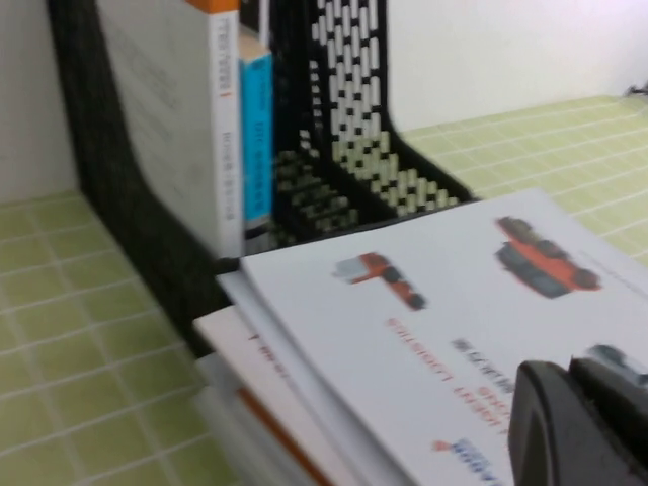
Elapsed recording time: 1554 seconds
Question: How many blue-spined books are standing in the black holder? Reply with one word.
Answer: One

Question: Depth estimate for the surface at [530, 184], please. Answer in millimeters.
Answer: The depth is 791 mm.

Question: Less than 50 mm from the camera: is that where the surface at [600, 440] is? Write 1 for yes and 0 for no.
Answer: 0

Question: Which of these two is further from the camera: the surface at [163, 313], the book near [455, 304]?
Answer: The surface at [163, 313], it's more distant.

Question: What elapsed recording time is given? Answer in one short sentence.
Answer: The elapsed recording time is 1554 seconds.

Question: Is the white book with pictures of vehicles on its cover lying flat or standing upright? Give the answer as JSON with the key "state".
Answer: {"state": "lying flat"}

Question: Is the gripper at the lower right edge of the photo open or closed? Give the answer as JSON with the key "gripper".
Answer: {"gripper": "closed"}

